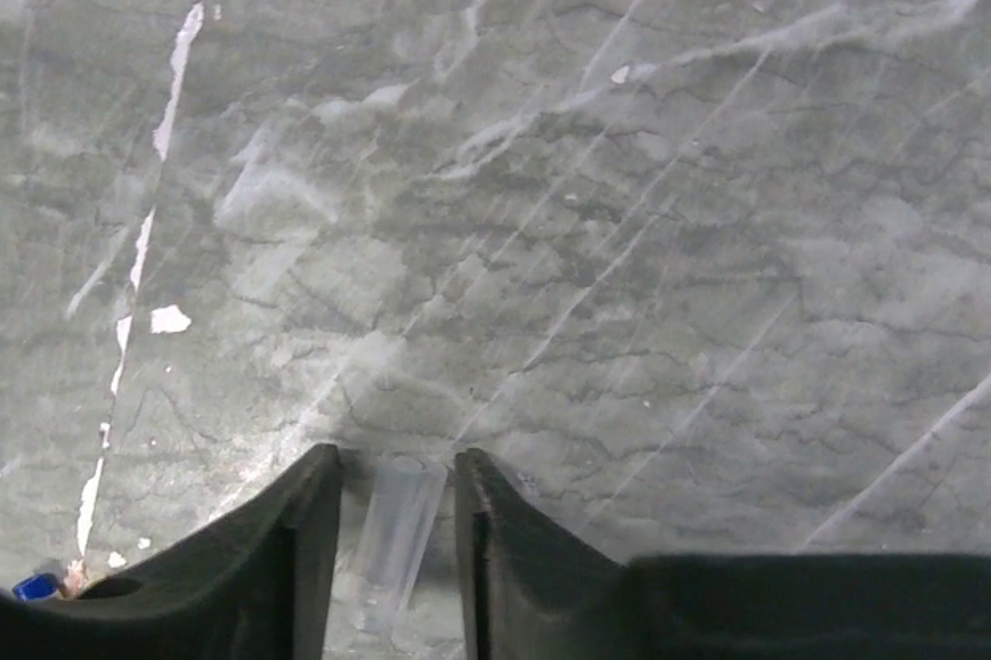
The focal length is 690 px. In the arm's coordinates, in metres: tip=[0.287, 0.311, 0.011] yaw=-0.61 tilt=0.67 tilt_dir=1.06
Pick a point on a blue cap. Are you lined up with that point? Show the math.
Blue cap: pixel (37, 582)
Where the gripper would land, going straight down: (400, 459)
Error right in the picture ~ -0.084 m
Error up in the picture ~ -0.031 m
Picture right, in the arm's axes = (cos(yaw), sin(yaw)) = (cos(-0.61), sin(-0.61)) = (0.820, -0.573)
Picture up, in the arm's axes = (-sin(yaw), cos(yaw)) = (0.573, 0.820)
Move = error right * picture right + error up * picture up = -0.084 * (0.820, -0.573) + (-0.031) * (0.573, 0.820) = (-0.087, 0.023) m
Goal = tip + move = (0.287, 0.311) + (-0.087, 0.023) = (0.200, 0.334) m
Distance to move = sqrt((-0.087)**2 + 0.023**2) = 0.090 m
Lined up (within 0.02 m)? 0.090 >= 0.02, so no
